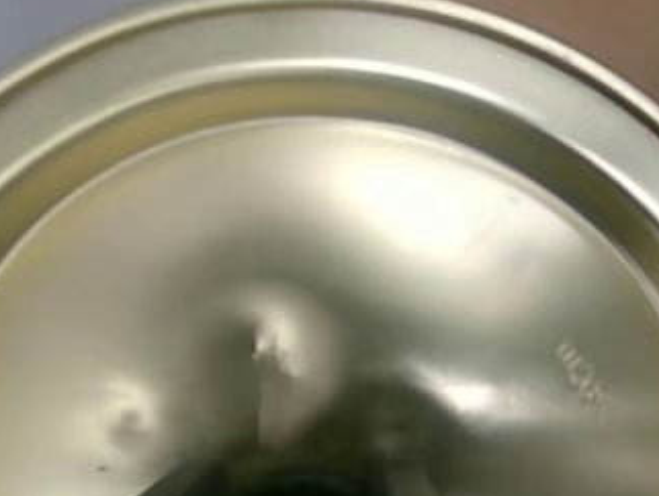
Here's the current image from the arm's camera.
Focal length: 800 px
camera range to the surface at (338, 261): 139 mm
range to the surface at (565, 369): 134 mm
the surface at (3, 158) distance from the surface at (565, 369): 102 mm
